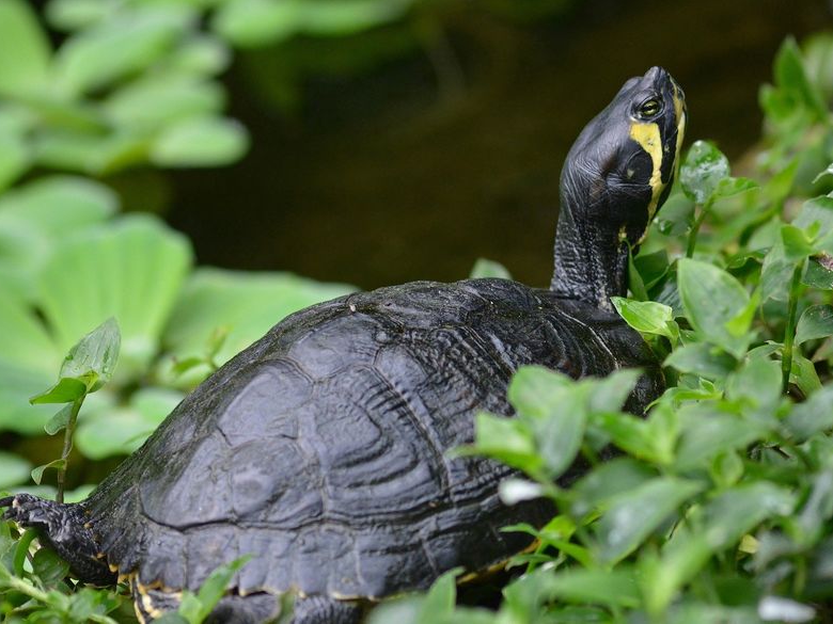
Compute the depth of the spot at column 496, row 354 in camera coordinates.

0.595 m.

What depth does the camera see the turtle shell at?

0.561 m.

What's the camera depth reading for the spot at column 390, row 453?

0.562 m.

